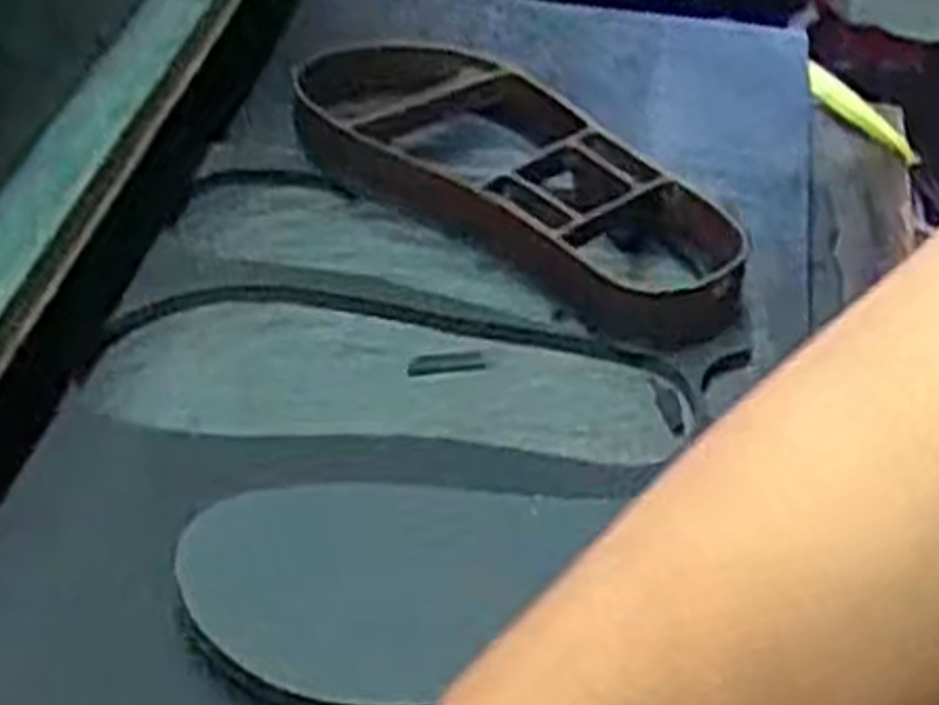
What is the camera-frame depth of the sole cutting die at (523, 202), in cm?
80.9
